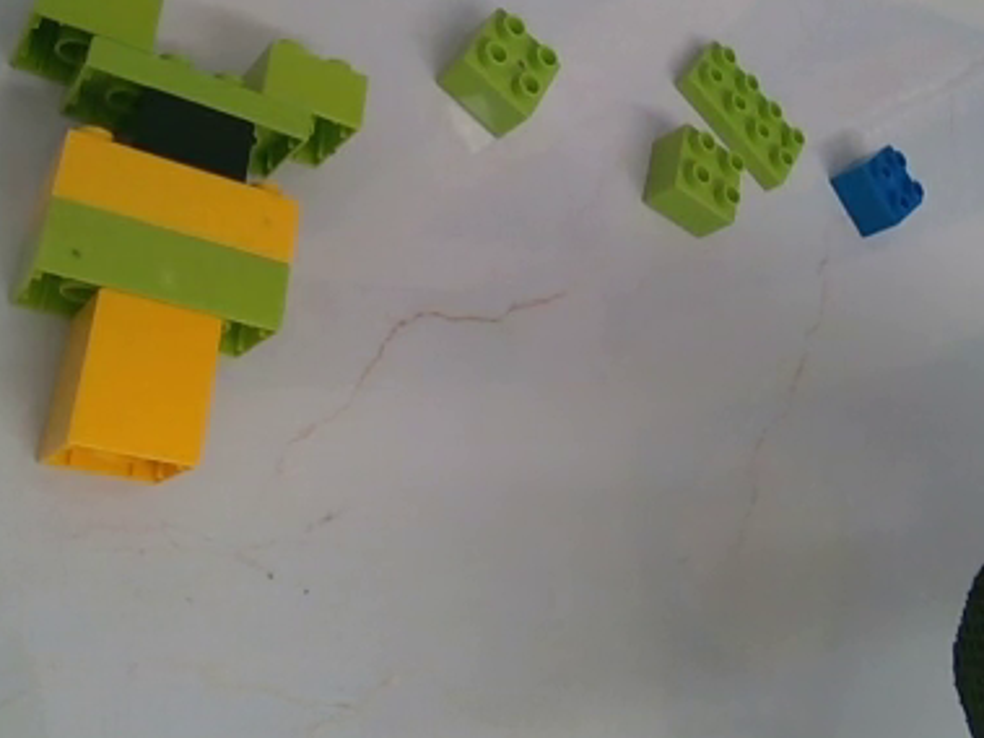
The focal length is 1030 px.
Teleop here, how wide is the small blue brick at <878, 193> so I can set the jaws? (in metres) about 0.034 m
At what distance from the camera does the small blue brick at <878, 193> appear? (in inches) about 18.1 in
